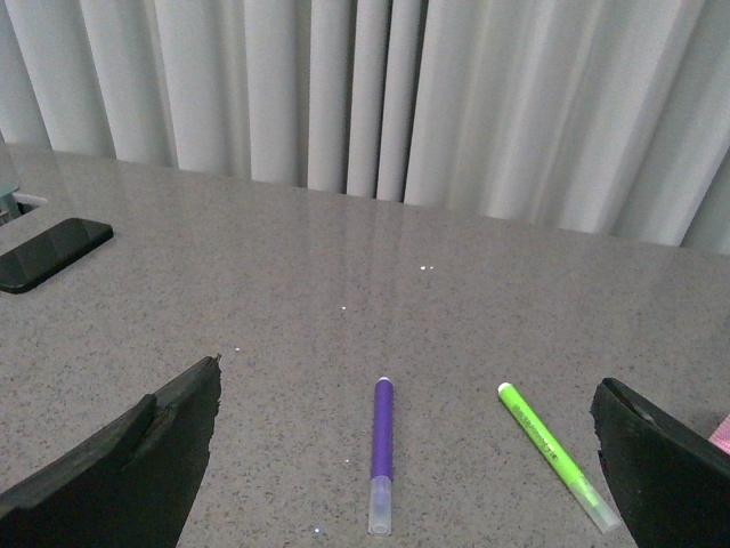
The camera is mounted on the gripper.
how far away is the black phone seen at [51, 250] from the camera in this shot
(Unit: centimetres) 54.2 centimetres or so.
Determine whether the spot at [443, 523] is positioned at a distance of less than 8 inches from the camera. no
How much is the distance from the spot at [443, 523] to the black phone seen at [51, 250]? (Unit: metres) They're about 0.530 metres apart.
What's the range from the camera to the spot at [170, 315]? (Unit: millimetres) Looks like 470 millimetres.
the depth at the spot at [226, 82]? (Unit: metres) Depth: 0.720 metres.
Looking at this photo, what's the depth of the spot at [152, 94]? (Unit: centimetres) Roughly 75.7 centimetres from the viewpoint.
